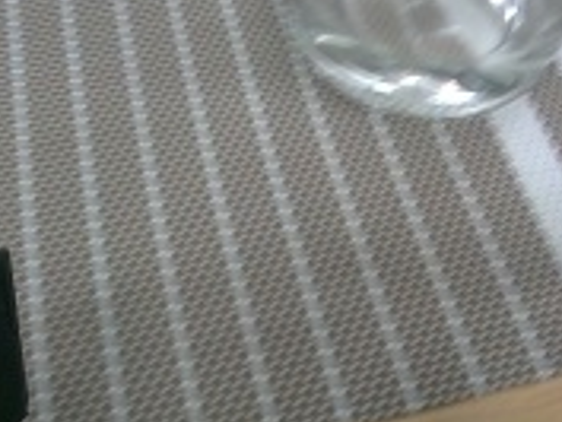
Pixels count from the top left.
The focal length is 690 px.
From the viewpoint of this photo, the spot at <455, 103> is 15.8 cm away.
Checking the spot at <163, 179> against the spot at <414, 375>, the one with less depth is the spot at <414, 375>.
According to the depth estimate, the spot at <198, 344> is 12.8 cm from the camera.
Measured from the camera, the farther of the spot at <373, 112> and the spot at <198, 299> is the spot at <373, 112>.
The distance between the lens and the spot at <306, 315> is 13.1 cm.
